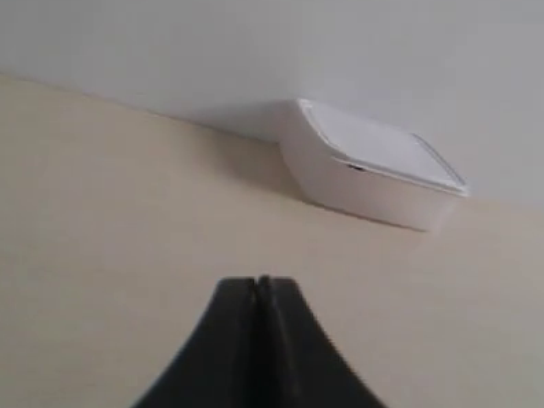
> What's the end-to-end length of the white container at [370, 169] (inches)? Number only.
7.8
